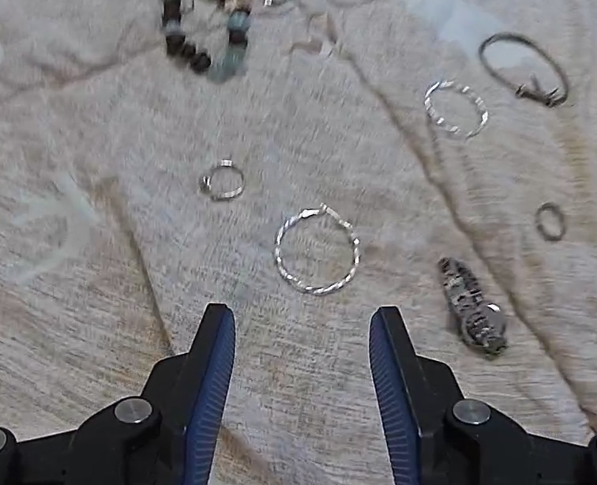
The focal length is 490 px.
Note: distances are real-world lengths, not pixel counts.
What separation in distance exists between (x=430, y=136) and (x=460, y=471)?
0.204m

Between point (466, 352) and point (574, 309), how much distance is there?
0.066 metres

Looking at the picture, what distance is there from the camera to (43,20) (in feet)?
0.740

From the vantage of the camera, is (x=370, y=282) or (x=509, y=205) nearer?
(x=370, y=282)

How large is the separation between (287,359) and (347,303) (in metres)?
0.036

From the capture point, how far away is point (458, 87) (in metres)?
0.264

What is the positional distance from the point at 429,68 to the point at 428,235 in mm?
107

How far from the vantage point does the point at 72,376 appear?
0.176 metres

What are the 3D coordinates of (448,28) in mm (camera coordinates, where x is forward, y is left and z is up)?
(286, -99, 138)

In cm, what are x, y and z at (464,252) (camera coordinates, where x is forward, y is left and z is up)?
(22.8, -8.1, -0.6)

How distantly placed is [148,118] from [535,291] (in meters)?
0.208

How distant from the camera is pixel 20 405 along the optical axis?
0.165m

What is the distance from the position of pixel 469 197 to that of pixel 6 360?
0.228m

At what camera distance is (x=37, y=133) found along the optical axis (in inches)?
8.14

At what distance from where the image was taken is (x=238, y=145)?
8.94 inches

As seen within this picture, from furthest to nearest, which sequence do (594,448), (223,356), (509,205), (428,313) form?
(509,205), (428,313), (223,356), (594,448)

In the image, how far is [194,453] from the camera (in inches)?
3.07

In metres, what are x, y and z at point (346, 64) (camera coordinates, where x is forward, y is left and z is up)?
(0.252, -0.026, 0.097)

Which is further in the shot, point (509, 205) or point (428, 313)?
point (509, 205)

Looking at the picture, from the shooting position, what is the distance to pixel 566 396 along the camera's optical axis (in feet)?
0.674

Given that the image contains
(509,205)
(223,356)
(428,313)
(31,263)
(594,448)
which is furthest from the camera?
(509,205)

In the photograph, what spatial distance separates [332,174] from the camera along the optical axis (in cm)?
23.1

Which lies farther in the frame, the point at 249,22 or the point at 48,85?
the point at 249,22
